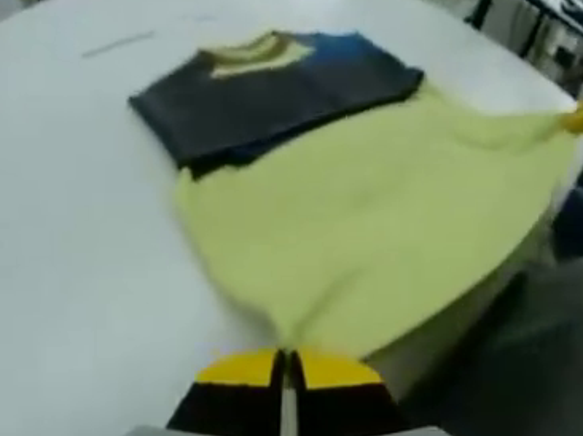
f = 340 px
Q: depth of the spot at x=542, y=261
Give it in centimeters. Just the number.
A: 25.2
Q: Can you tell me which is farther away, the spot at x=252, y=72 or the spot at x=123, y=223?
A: spot at x=252, y=72
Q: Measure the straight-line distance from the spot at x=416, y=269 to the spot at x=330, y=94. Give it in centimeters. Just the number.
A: 22.8
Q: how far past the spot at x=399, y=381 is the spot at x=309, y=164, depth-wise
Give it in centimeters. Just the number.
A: 9.9
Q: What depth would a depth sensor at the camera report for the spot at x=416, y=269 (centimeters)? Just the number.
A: 22.6
